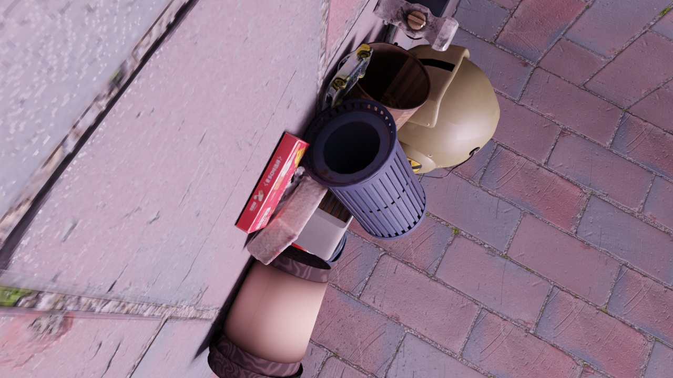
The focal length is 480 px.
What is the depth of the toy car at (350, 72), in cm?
67.6
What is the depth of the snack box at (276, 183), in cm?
62.8
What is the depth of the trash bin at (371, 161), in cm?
76.3
